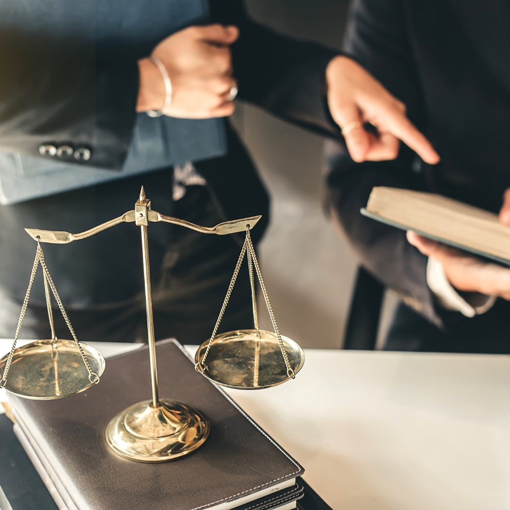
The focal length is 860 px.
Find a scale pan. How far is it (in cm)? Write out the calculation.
Position in the image: (249, 359)
Edges: (195, 360), (304, 359)
Size in the image = √((304 - 195)² + (360 - 359)²) = 109 px
True size ≈ 9.0 cm
Distance from the camera = focal length · true size / size in the image = 860 · 9.0 / 109 = 71.0 cm
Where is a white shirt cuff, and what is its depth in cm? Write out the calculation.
Position in the image: (452, 294)
Edges: (427, 274), (484, 312)
Size in the image = √((484 - 427)² + (312 - 274)²) = 69 px
True size ≈ 8.3 cm
Distance from the camera = focal length · true size / size in the image = 860 · 8.3 / 69 = 103.4 cm
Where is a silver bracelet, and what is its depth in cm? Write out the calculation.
Position in the image: (167, 89)
Edges: (156, 56), (162, 115)
Size in the image = √((162 - 156)² + (115 - 56)²) = 59 px
True size ≈ 6.2 cm
Distance from the camera = focal length · true size / size in the image = 860 · 6.2 / 59 = 90.4 cm
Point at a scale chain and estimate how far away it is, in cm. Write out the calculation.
Position in the image: (273, 321)
Edges: (247, 229), (289, 377)
Size in the image = √((289 - 247)² + (377 - 229)²) = 154 px
True size ≈ 12.4 cm
Distance from the camera = focal length · true size / size in the image = 860 · 12.4 / 154 = 69.2 cm
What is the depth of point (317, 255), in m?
1.025
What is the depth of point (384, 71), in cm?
96.1
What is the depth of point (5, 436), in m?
0.771
